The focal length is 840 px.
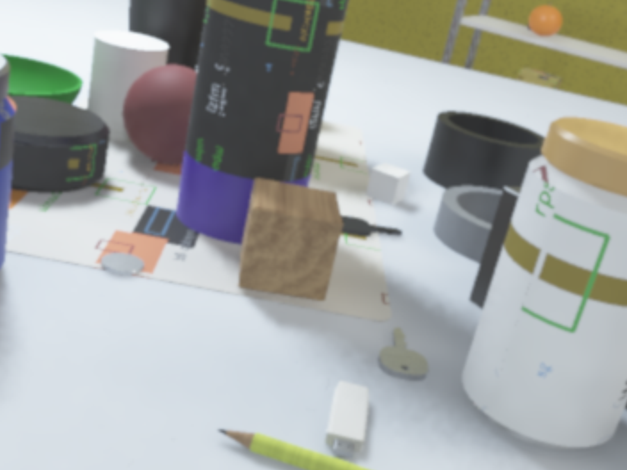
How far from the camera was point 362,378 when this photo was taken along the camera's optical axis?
0.372 meters

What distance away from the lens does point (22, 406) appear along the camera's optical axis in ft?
1.002

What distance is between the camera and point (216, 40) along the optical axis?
44.7cm

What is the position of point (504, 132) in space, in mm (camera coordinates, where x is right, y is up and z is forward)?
(164, 88, 715)

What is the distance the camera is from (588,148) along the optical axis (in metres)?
0.310

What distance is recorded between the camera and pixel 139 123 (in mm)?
546

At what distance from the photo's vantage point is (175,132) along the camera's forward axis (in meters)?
0.544

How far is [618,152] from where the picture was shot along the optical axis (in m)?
0.306

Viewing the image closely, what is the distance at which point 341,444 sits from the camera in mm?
316
